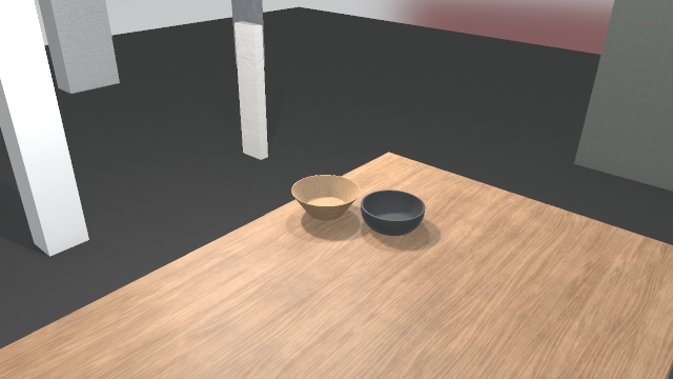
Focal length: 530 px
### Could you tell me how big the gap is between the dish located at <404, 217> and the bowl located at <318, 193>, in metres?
0.007

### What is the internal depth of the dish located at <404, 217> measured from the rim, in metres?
0.026

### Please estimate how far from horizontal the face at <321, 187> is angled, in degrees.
56

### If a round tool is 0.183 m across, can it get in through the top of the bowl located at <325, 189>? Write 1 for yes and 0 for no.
0

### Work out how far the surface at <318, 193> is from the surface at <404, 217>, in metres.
0.137

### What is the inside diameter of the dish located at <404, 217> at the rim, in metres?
0.085

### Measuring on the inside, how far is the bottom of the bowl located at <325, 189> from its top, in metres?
0.028

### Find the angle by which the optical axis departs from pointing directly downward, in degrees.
63

